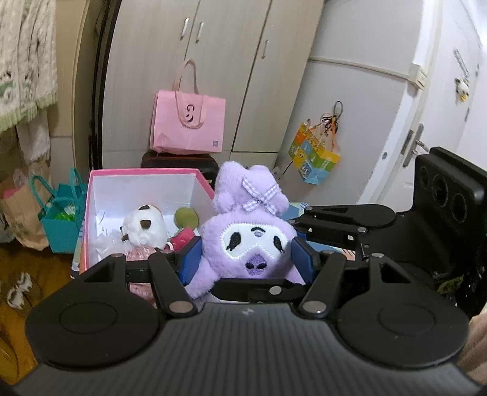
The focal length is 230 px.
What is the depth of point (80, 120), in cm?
90.2
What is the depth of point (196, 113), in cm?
93.6
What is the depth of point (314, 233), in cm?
18.4
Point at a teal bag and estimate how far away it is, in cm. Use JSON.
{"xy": [61, 225], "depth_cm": 65.4}
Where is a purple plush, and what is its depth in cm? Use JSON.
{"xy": [249, 234], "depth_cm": 14.7}
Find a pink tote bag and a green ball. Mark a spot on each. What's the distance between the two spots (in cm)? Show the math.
Pink tote bag: pixel (189, 124), depth ≈ 92.8 cm
Green ball: pixel (185, 217), depth ≈ 41.5 cm
Gap in the image plane ≈ 35.0 cm
Depth gap = 92.8 − 41.5 = 51.3 cm
Total distance = √(gap in the image plane² + depth gap²) = √(35.0² + 51.3²) = 62.1 cm
